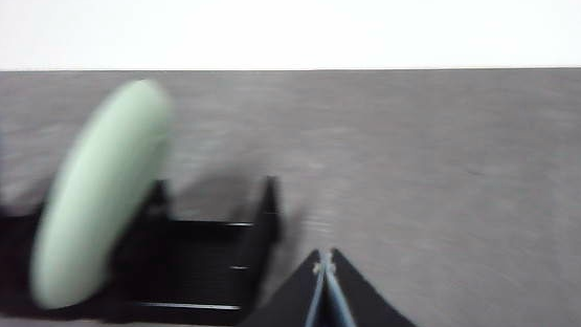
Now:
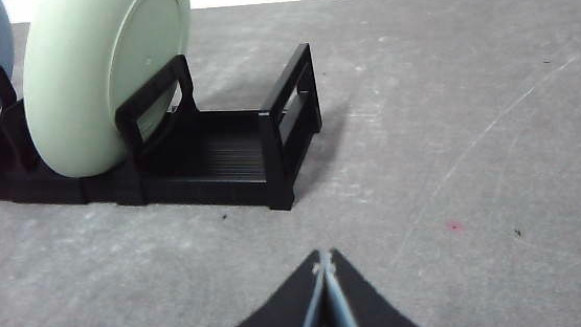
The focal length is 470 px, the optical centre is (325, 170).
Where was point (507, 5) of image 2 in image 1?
[446, 99]
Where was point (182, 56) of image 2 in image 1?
[160, 179]
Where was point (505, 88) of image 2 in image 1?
[438, 202]
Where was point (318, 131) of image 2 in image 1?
[280, 241]
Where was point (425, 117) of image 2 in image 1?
[372, 231]
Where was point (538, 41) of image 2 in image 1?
[469, 147]
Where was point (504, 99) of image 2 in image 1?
[437, 214]
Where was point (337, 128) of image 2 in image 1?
[295, 237]
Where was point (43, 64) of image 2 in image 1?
[52, 246]
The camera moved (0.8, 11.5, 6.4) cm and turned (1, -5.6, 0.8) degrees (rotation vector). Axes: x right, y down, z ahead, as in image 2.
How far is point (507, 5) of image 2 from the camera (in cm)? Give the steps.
Same point in image 1: (446, 99)
Lens distortion: small
Without the rotation = (446, 99) rotated by (-1, 5.6, -0.8) degrees = (495, 103)
Parallax in y = 103 - 5 = 98 px
Pixels from centre = 103 - 170 = -67 px
Depth = (focal length * move down - pixels from centre * move ahead) / parallax = (470 * 11.5 - (-67) * 6.4) / 98 = (5405 - (-428.8)) / 98 = 5833.8 / 98 = 59.5 cm
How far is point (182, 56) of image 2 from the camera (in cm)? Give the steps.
Same point in image 1: (160, 179)
Lens distortion: small
Without the rotation = (160, 179) rotated by (-1, 5.6, -0.8) degrees = (210, 189)
Parallax in y = 189 - 56 = 133 px
Pixels from centre = 189 - 170 = 19 px
Depth = (focal length * move down - pixels from centre * move ahead) / parallax = (470 * 11.5 - 19 * 6.4) / 133 = (5405 - 121.6) / 133 = 5283.4 / 133 = 39.7 cm
